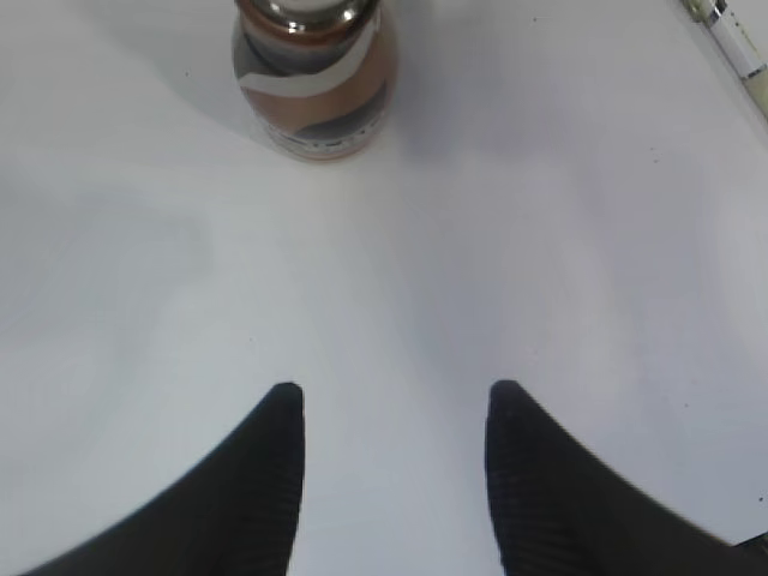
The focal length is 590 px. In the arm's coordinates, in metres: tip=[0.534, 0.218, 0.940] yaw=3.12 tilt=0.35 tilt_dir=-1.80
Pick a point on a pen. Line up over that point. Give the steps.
Pen: pixel (735, 53)
Where the gripper would land: (365, 324)
Offset right in the image ~ 0.180 m
Offset up in the image ~ 0.134 m
Image right, in the arm's axes = (cos(yaw), sin(yaw)) = (cos(3.12), sin(3.12)) = (-1.000, 0.022)
Image up, in the arm's axes = (-sin(yaw), cos(yaw)) = (-0.022, -1.000)
Move = offset right * image right + offset up * image up = 0.180 * (-1.000, 0.022) + 0.134 * (-0.022, -1.000) = (-0.183, -0.130) m
Target = tip + move = (0.534, 0.218) + (-0.183, -0.130) = (0.351, 0.088) m
Length of the move = sqrt((-0.183)**2 + (-0.130)**2) = 0.224 m
Lined up already (within 0.02 m)? 0.224 >= 0.02, so no
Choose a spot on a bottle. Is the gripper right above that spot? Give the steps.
Bottle: pixel (316, 60)
Where the gripper would land: (365, 324)
Offset right in the image ~ -0.019 m
Offset up in the image ~ 0.090 m
Image right, in the arm's axes = (cos(yaw), sin(yaw)) = (cos(3.12), sin(3.12)) = (-1.000, 0.022)
Image up, in the arm's axes = (-sin(yaw), cos(yaw)) = (-0.022, -1.000)
Move = offset right * image right + offset up * image up = -0.019 * (-1.000, 0.022) + 0.090 * (-0.022, -1.000) = (0.017, -0.090) m
Target = tip + move = (0.534, 0.218) + (0.017, -0.090) = (0.551, 0.128) m
Length of the move = sqrt(0.017**2 + (-0.090)**2) = 0.092 m
Lined up (within 0.02 m)? 0.092 >= 0.02, so no
